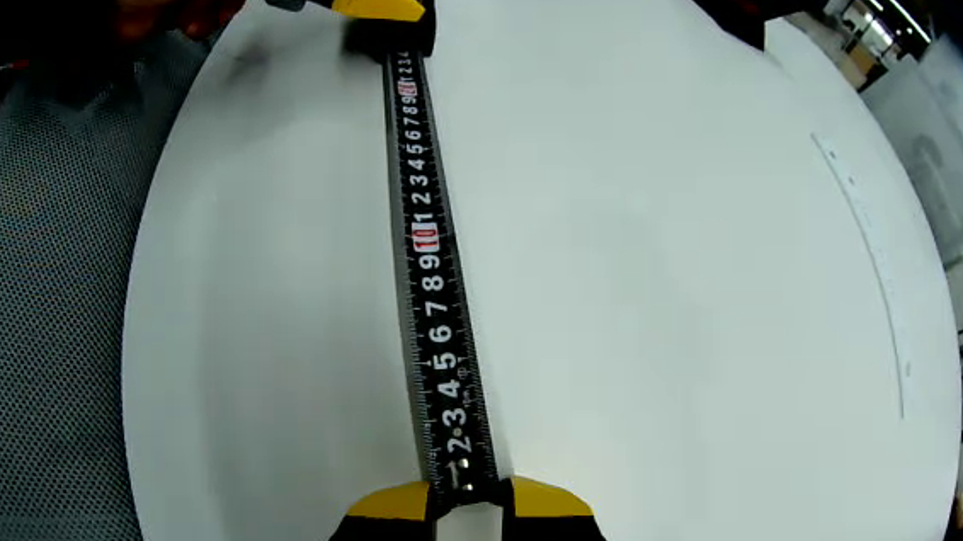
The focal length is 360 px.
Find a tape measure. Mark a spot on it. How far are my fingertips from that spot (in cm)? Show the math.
Where the fingertips would meet: at (479, 466), depth ≈ 12.5 cm
Tape measure: at (439, 349), depth ≈ 11.9 cm
Ahead = object depth - fingertip depth = 11.9 - 12.5 = -0.6 cm
Right of the fingertips ≈ -1.4 cm
Down from the fingertips ≈ -4.6 cm
Straight-line distance = √(ahead² + right² + down²) = √((-0.6)² + (-1.4)² + (-4.6)²) = 4.8 cm
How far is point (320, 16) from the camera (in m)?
0.22
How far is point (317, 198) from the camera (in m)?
0.16
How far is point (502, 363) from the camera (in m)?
0.14
